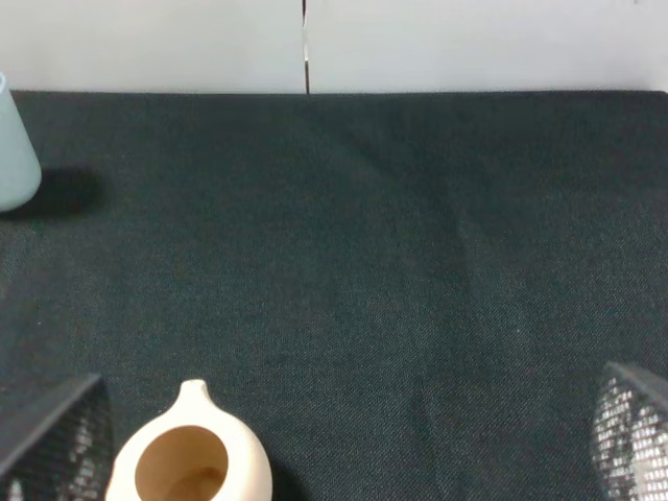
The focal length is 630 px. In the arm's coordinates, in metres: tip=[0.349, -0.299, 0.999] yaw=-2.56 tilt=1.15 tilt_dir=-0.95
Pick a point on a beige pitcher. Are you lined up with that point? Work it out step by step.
Beige pitcher: pixel (193, 472)
Going straight down, the gripper lands: below the image
Offset right in the image ≈ -0.095 m
Offset up in the image ≈ 0.098 m
Image right, in the arm's axes = (cos(yaw), sin(yaw)) = (cos(-2.56), sin(-2.56)) = (-0.836, -0.549)
Image up, in the arm's axes = (-sin(yaw), cos(yaw)) = (0.549, -0.836)
Move = offset right · image right + offset up · image up = -0.095 · (-0.836, -0.549) + 0.098 · (0.549, -0.836) = (0.133, -0.030) m
New position = tip + move = (0.349, -0.299) + (0.133, -0.030) = (0.482, -0.329) m
Length of the move = √(0.133² + (-0.030)²) = 0.136 m
Lined up (within 0.02 m)? 0.136 ≥ 0.02, so no
